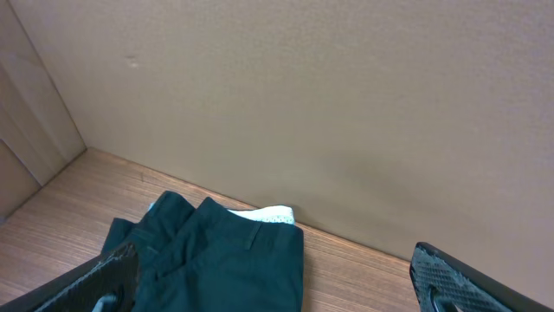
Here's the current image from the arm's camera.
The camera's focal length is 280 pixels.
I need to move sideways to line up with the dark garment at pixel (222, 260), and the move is 3.1 inches to the left.
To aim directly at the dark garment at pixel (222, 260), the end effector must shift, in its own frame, down.
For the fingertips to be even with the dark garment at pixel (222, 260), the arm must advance 8.9 inches.
